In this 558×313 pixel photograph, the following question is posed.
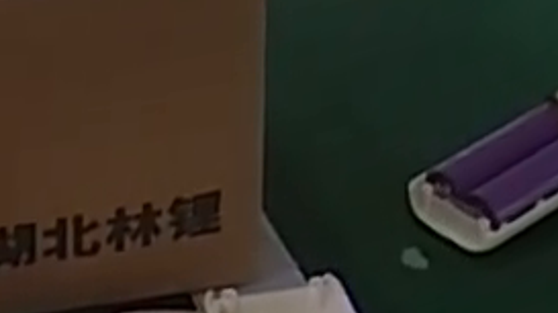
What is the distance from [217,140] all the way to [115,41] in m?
0.119

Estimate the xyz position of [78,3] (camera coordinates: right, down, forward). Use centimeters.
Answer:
(-3.9, -3.0, 25.9)

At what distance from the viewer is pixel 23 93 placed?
29.6 cm

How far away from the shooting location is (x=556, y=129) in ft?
1.714

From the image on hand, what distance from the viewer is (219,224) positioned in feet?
1.422

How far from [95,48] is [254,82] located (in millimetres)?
115

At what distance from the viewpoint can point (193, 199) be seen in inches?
16.54

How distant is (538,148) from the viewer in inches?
20.20

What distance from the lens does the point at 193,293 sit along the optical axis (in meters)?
0.445

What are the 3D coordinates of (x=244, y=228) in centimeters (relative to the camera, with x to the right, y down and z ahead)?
(-1.2, 2.4, 44.0)

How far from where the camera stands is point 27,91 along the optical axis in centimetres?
29.6

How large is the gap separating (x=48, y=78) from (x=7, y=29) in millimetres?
30

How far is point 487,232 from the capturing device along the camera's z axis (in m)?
0.486

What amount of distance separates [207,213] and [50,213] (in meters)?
0.054

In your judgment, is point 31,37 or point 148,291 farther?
point 148,291

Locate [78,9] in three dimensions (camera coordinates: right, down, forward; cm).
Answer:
(-4.0, -2.9, 26.1)

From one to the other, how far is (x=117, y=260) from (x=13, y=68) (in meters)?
0.153

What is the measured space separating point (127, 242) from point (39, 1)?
17.9 centimetres

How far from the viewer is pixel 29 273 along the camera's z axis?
1.361ft
